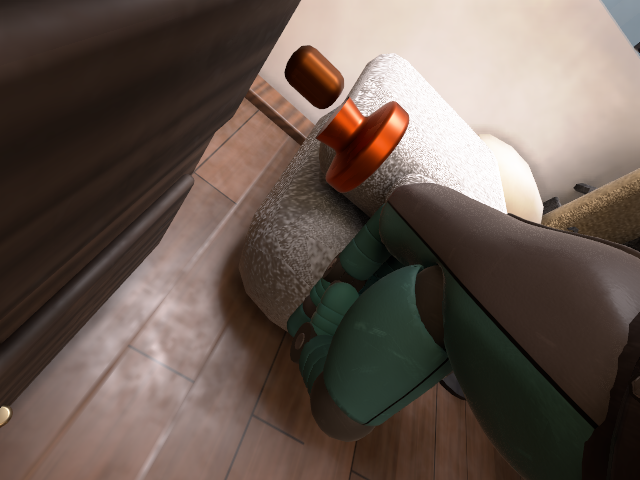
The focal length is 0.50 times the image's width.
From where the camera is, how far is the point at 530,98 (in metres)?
1.077

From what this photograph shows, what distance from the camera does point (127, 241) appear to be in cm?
34.5

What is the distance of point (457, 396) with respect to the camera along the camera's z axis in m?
1.094

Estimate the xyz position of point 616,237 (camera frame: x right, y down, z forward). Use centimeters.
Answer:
(96.5, -0.8, 107.8)

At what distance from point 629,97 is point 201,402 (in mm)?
1431

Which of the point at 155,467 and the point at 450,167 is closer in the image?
the point at 155,467

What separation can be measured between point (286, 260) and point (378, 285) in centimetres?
52.9

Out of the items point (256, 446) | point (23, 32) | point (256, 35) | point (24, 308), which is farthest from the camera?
point (256, 446)

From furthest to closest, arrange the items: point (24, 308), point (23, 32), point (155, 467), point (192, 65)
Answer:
point (155, 467), point (24, 308), point (192, 65), point (23, 32)

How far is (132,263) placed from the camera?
1.443ft

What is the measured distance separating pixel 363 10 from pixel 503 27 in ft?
1.380

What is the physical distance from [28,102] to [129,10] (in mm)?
42

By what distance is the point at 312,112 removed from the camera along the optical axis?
1317 mm

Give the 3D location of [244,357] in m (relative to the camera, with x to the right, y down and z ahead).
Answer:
(-0.167, 0.260, 0.734)

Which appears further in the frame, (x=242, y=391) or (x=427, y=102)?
(x=427, y=102)

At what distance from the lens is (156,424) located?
0.584m

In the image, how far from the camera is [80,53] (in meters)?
0.090

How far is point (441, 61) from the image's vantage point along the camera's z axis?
1.077m

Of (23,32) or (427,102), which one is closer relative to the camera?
(23,32)

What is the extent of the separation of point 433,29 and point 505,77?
27.7 cm

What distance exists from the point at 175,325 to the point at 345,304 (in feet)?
2.115

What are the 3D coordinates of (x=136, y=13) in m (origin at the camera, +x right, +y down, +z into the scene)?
(-0.057, -0.071, 0.104)

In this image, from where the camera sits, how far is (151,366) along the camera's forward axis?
2.035 feet
